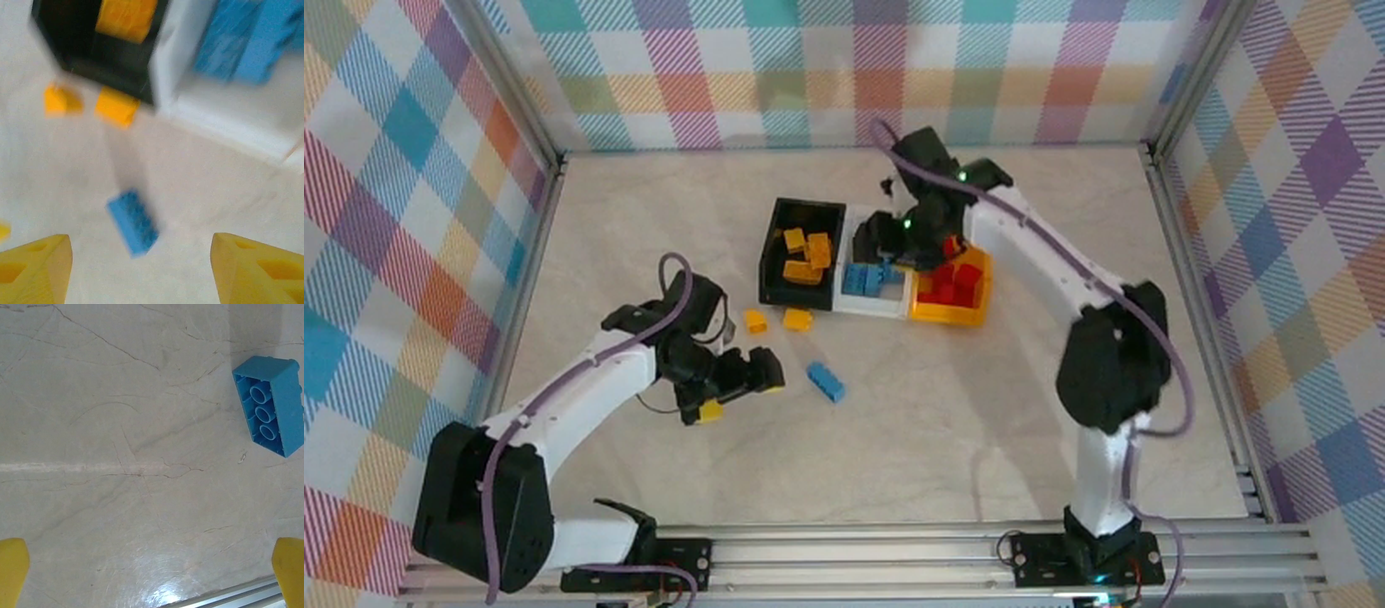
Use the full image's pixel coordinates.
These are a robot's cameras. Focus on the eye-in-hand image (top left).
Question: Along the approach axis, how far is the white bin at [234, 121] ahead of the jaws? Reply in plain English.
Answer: About 107 mm, forward only.

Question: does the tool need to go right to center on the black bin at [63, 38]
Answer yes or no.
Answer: No

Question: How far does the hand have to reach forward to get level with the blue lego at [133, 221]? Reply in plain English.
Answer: Estimated 128 mm.

